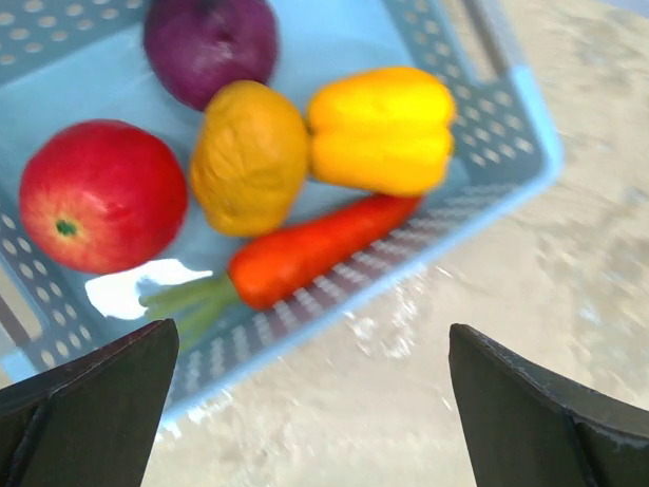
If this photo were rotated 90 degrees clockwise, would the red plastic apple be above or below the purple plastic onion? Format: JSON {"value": "above"}
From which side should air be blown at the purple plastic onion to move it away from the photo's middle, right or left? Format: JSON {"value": "right"}
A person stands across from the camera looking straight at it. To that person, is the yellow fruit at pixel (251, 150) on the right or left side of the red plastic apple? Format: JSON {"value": "left"}
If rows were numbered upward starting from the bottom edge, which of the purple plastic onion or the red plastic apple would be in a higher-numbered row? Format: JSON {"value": "the purple plastic onion"}
